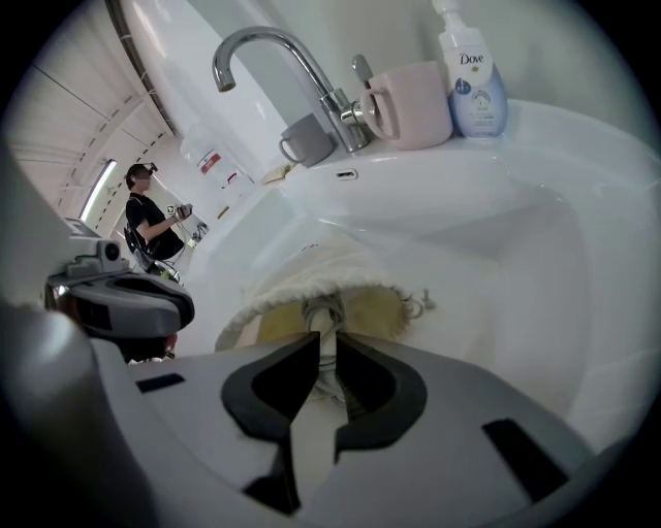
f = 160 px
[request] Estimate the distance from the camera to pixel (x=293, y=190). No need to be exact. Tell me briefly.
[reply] Estimated at 17 inches.
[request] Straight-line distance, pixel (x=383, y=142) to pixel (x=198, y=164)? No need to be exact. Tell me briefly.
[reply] About 60 inches apart.
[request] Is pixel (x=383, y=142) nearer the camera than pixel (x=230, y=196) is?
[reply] Yes
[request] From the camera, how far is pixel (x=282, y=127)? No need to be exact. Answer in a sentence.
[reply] Pixel (x=282, y=127) sits about 16 inches away.
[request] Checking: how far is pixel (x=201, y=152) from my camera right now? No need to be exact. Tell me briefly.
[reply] Roughly 36 inches.
